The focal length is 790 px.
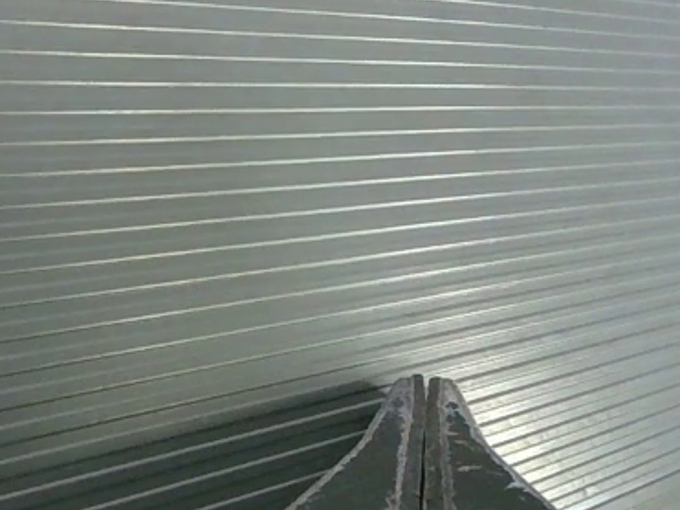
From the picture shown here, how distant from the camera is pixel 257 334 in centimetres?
13.9

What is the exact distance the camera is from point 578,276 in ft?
0.590

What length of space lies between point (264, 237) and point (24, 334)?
42 mm

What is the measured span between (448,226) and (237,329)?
5.1 centimetres

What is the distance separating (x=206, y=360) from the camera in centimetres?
13.4

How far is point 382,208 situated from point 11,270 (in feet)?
0.221

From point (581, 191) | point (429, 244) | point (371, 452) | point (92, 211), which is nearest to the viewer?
point (371, 452)

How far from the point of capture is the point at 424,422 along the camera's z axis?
116 millimetres

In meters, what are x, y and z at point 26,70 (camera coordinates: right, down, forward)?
(-0.048, -0.028, 0.131)

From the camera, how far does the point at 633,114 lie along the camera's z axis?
0.200 metres

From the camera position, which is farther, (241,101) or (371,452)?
(241,101)

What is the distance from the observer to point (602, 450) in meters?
0.171

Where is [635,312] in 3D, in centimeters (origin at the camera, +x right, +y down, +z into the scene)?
(7.2, 1.4, 18.6)

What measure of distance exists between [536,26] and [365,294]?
8.4cm

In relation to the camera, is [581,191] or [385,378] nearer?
[385,378]

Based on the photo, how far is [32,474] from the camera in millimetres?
118

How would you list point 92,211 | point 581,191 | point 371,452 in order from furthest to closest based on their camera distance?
1. point 581,191
2. point 92,211
3. point 371,452

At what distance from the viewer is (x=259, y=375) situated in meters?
0.138

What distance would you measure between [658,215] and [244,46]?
113 millimetres

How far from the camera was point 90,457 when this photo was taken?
4.81 inches

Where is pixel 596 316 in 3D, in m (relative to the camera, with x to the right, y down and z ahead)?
(0.060, 0.014, 0.180)

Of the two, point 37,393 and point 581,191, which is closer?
point 37,393
